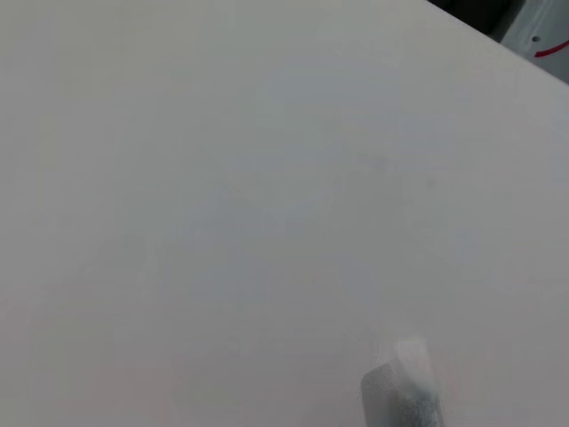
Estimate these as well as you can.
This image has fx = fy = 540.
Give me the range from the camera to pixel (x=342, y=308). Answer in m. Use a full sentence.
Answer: Pixel (x=342, y=308) lies at roughly 0.199 metres from the camera.
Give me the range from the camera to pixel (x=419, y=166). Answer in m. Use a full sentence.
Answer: Pixel (x=419, y=166) lies at roughly 0.210 metres from the camera.
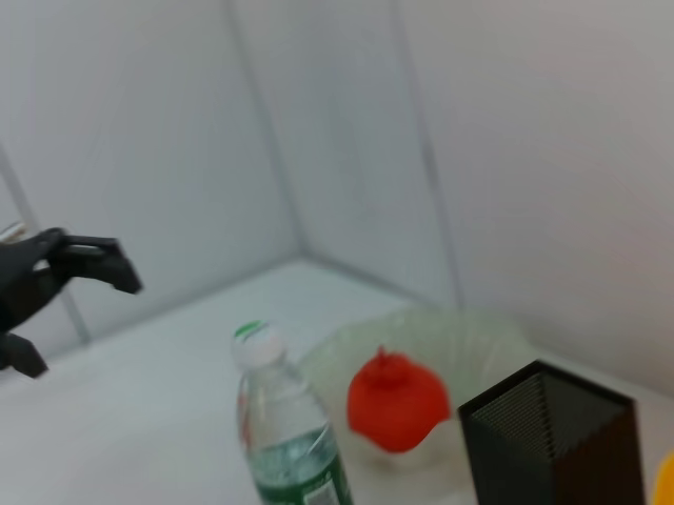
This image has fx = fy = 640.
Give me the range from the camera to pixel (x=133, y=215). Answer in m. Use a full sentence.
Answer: Pixel (x=133, y=215) lies at roughly 0.907 metres from the camera.
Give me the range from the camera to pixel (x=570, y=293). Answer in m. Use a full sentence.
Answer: Pixel (x=570, y=293) lies at roughly 0.569 metres from the camera.
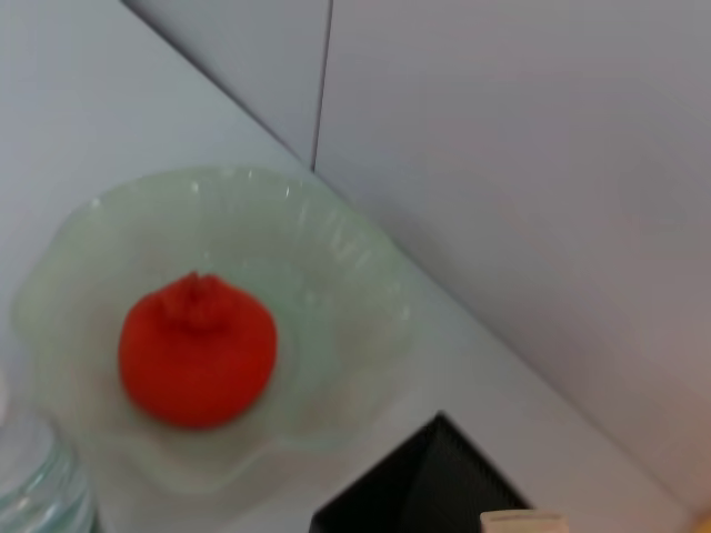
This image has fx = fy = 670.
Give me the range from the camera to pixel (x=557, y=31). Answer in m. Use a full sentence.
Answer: Pixel (x=557, y=31) lies at roughly 0.328 metres from the camera.
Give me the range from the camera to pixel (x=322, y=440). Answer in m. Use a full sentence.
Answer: Pixel (x=322, y=440) lies at roughly 0.388 metres from the camera.
